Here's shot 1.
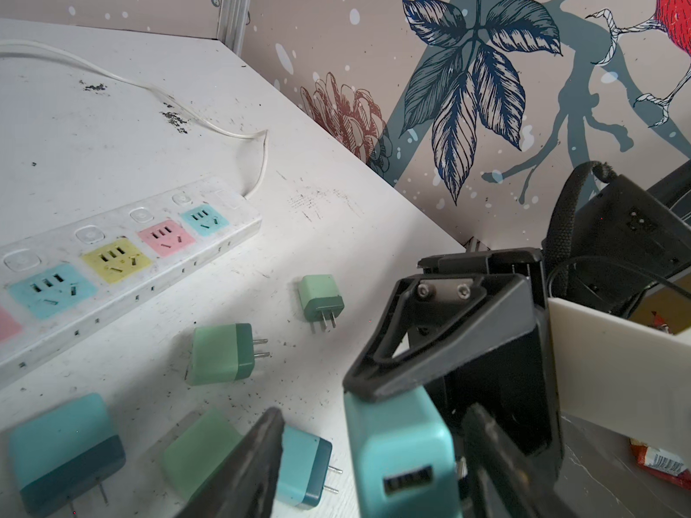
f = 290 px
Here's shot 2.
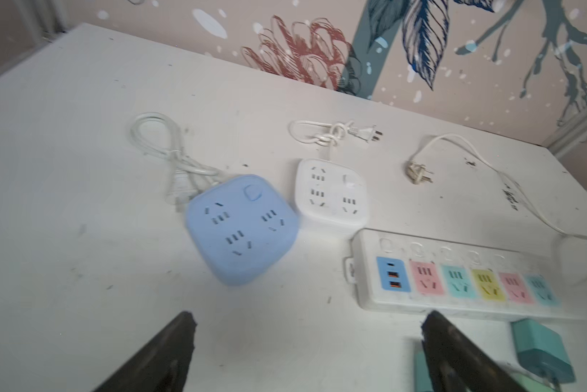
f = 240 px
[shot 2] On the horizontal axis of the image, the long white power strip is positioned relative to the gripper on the right.
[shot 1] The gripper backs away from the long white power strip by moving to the right.
